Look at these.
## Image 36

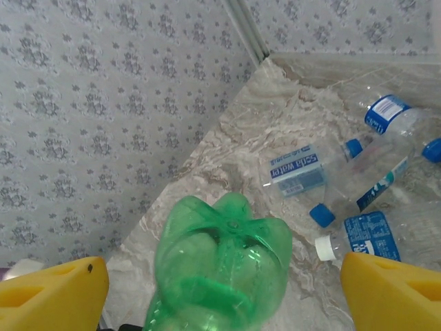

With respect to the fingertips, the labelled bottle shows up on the right side of the frame.
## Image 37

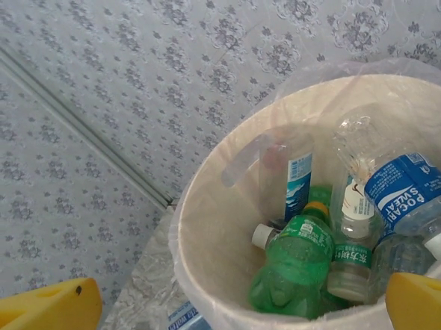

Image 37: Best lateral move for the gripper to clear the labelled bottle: left.
